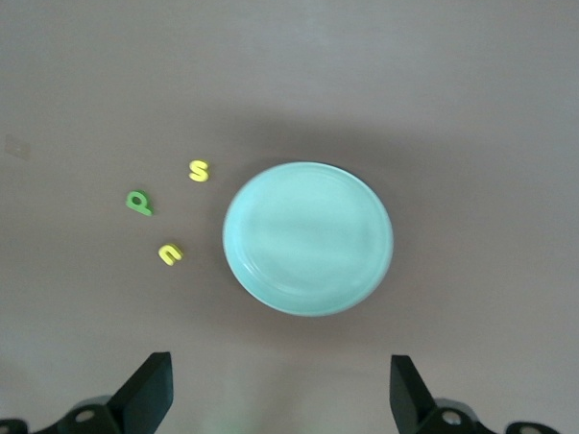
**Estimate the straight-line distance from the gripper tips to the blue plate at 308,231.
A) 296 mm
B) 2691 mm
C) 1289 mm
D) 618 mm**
A) 296 mm

